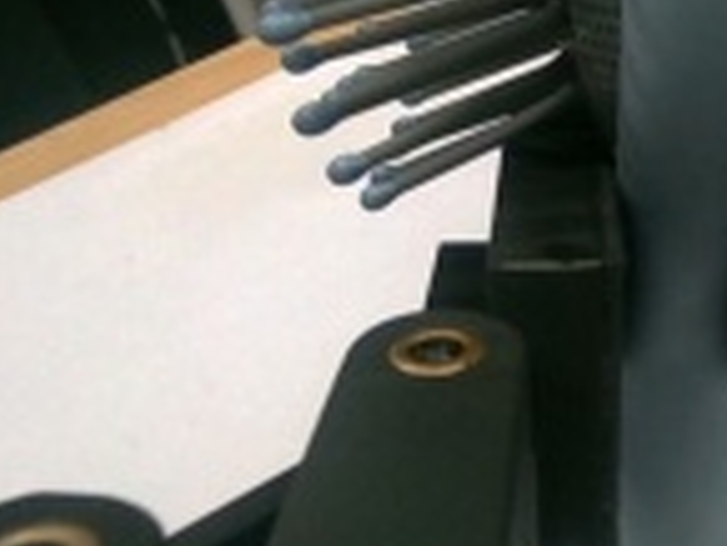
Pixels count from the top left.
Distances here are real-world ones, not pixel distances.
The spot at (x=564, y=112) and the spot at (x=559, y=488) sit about 0.038 m from each other.
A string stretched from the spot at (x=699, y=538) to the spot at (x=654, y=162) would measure 0.038 m.
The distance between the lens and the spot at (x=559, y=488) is 0.088 m.
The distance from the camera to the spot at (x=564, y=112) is 0.106 m.
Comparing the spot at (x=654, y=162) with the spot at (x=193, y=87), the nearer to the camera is the spot at (x=654, y=162).
